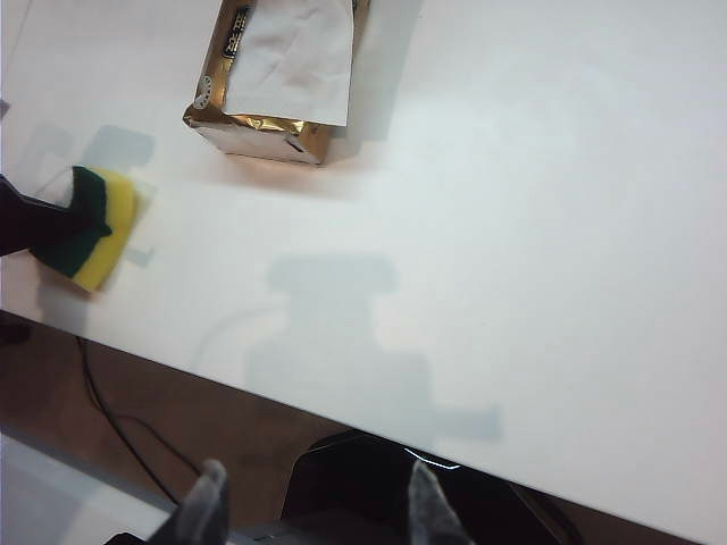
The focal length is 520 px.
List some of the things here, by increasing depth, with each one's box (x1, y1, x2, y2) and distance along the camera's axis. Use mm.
white paper: [224, 0, 353, 126]; 354 mm
gold cardboard box: [183, 0, 369, 165]; 372 mm

